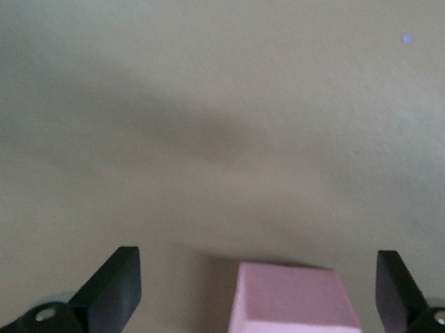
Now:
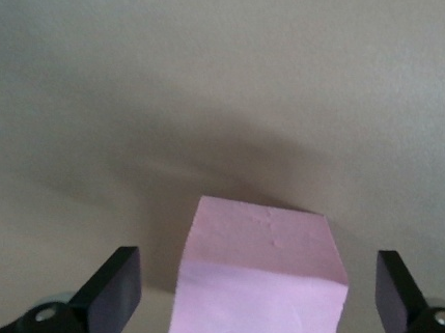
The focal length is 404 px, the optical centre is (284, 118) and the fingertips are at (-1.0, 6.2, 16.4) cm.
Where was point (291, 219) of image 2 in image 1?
[311, 277]
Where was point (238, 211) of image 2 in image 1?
[271, 273]
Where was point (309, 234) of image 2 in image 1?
[326, 289]
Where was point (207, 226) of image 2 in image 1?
[252, 290]
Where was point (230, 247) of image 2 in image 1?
[271, 305]
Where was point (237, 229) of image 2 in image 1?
[273, 290]
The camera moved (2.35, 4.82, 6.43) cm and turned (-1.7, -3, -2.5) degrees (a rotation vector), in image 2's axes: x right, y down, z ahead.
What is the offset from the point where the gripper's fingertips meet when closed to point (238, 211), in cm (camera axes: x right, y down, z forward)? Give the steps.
Same point in image 1: (271, 273)
Lens distortion: small
With the camera's turn undone = (271, 273) rotated by (1.7, 3, 2.5) degrees = (286, 259)
Shift in x = 286 − 238 = 48 px
Pixels from centre = 286 − 284 = 2 px
Depth = (focal length × move right − pixels from centre × move ahead) ÷ shift = (404 × 2.35 − 2 × 6.43) ÷ 48 = (949.4 − 12.86) ÷ 48 = 936.54 ÷ 48 = 19.5 cm
Right of the camera = (x − centre x) × depth ÷ focal length = (238 − 284) × 19.5 ÷ 404 = -2.2 cm
Down from the camera = (y − centre y) × depth ÷ focal length = (211 − 118) × 19.5 ÷ 404 = 4.5 cm
From the fingertips = (right, down, depth) − fingertips = (-2.2, 4.5, 19.5) − (-1.0, 6.2, 16.4) = (-1.2, -1.7, 3.1) cm
Is that point where the fingertips would close? no
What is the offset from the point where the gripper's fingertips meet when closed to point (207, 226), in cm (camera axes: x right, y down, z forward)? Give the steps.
Same point in image 1: (252, 290)
Lens distortion: small
With the camera's turn undone = (252, 290) rotated by (1.7, 3, 2.5) degrees = (266, 274)
Shift in x = 266 − 207 = 59 px
Pixels from centre = 266 − 284 = -18 px
Depth = (focal length × move right − pixels from centre × move ahead) ÷ shift = (404 × 2.35 − (-18) × 6.43) ÷ 59 = (949.4 − (-115.74)) ÷ 59 = 1065.14 ÷ 59 = 18.1 cm
Right of the camera = (x − centre x) × depth ÷ focal length = (207 − 284) × 18.1 ÷ 404 = -3.4 cm
Down from the camera = (y − centre y) × depth ÷ focal length = (226 − 118) × 18.1 ÷ 404 = 4.8 cm
From the fingertips = (right, down, depth) − fingertips = (-3.4, 4.8, 18.1) − (-1.0, 6.2, 16.4) = (-2.4, -1.4, 1.7) cm
Is that point where the fingertips would close? no
